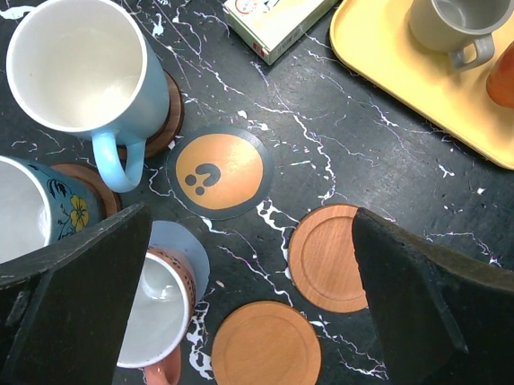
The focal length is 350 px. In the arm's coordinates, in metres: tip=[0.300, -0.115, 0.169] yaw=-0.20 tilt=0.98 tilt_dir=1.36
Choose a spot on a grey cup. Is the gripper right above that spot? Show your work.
Grey cup: pixel (464, 3)
Spot straight below the gripper: (248, 213)
Offset right in the image ≈ 0.185 m
Offset up in the image ≈ 0.179 m
Image right, in the arm's axes = (cos(yaw), sin(yaw)) = (cos(-0.20), sin(-0.20)) = (0.980, -0.199)
Image up, in the arm's axes = (-sin(yaw), cos(yaw)) = (0.199, 0.980)
Move = offset right × image right + offset up × image up = 0.185 × (0.980, -0.199) + 0.179 × (0.199, 0.980) = (0.217, 0.139) m
Target = tip + move = (0.300, -0.115) + (0.217, 0.139) = (0.517, 0.024) m
Length of the move = √(0.217² + 0.139²) = 0.258 m
Lined up (within 0.02 m)? 0.258 ≥ 0.02, so no
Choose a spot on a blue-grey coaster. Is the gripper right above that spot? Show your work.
Blue-grey coaster: pixel (167, 234)
Spot straight below the gripper: (248, 213)
Offset right in the image ≈ -0.069 m
Offset up in the image ≈ -0.019 m
Image right, in the arm's axes = (cos(yaw), sin(yaw)) = (cos(-0.20), sin(-0.20)) = (0.980, -0.199)
Image up, in the arm's axes = (-sin(yaw), cos(yaw)) = (0.199, 0.980)
Move = offset right × image right + offset up × image up = -0.069 × (0.980, -0.199) + (-0.019) × (0.199, 0.980) = (-0.071, -0.005) m
Target = tip + move = (0.300, -0.115) + (-0.071, -0.005) = (0.229, -0.120) m
Length of the move = √((-0.071)² + (-0.005)²) = 0.071 m
Lined up (within 0.02 m)? 0.071 ≥ 0.02, so no
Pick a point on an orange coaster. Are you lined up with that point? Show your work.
Orange coaster: pixel (265, 345)
Spot straight below the gripper: (248, 213)
Offset right in the image ≈ 0.015 m
Offset up in the image ≈ -0.108 m
Image right, in the arm's axes = (cos(yaw), sin(yaw)) = (cos(-0.20), sin(-0.20)) = (0.980, -0.199)
Image up, in the arm's axes = (-sin(yaw), cos(yaw)) = (0.199, 0.980)
Move = offset right × image right + offset up × image up = 0.015 × (0.980, -0.199) + (-0.108) × (0.199, 0.980) = (-0.007, -0.109) m
Target = tip + move = (0.300, -0.115) + (-0.007, -0.109) = (0.293, -0.224) m
Length of the move = √((-0.007)² + (-0.109)²) = 0.109 m
Lined up (within 0.02 m)? 0.109 ≥ 0.02, so no
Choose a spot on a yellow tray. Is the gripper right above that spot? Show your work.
Yellow tray: pixel (372, 41)
Spot straight below the gripper: (248, 213)
Offset right in the image ≈ 0.109 m
Offset up in the image ≈ 0.151 m
Image right, in the arm's axes = (cos(yaw), sin(yaw)) = (cos(-0.20), sin(-0.20)) = (0.980, -0.199)
Image up, in the arm's axes = (-sin(yaw), cos(yaw)) = (0.199, 0.980)
Move = offset right × image right + offset up × image up = 0.109 × (0.980, -0.199) + 0.151 × (0.199, 0.980) = (0.137, 0.126) m
Target = tip + move = (0.300, -0.115) + (0.137, 0.126) = (0.437, 0.011) m
Length of the move = √(0.137² + 0.126²) = 0.186 m
Lined up (within 0.02 m)? 0.186 ≥ 0.02, so no
